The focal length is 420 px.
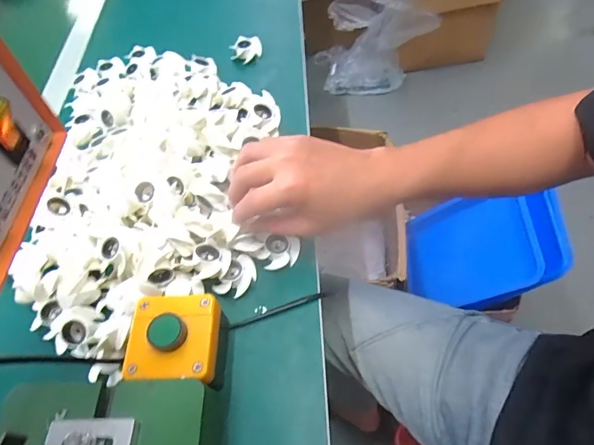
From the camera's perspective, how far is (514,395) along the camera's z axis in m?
0.428

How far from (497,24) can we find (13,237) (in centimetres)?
173.1

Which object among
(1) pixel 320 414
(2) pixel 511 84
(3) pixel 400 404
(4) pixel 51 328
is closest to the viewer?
(1) pixel 320 414

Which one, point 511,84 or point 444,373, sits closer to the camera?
point 444,373

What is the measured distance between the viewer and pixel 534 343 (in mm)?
485

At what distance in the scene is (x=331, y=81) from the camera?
5.247 ft

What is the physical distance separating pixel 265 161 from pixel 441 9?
125.7 cm

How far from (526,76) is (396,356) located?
163.4 centimetres

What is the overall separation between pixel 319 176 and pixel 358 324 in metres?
0.302

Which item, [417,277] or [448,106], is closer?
[417,277]

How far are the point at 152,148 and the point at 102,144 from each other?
71mm

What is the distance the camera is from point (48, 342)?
15.86 inches

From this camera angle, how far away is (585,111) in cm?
34.9

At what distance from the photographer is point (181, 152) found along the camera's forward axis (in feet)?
1.514

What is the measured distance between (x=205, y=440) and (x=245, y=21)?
2.778 ft

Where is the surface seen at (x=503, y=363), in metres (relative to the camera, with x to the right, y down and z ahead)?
(0.224, 0.153, 0.452)

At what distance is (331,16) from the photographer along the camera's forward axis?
1.341 metres

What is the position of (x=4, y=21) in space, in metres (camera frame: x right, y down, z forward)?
(-1.099, -0.757, 1.565)

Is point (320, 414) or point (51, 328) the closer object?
point (320, 414)

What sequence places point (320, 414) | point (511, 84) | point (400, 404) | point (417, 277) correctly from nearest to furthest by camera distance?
point (320, 414)
point (400, 404)
point (417, 277)
point (511, 84)

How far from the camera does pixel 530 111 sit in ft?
1.218

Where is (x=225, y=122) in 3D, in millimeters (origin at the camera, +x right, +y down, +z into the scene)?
(-79, -111, 465)

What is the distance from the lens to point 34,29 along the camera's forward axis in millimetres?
1641
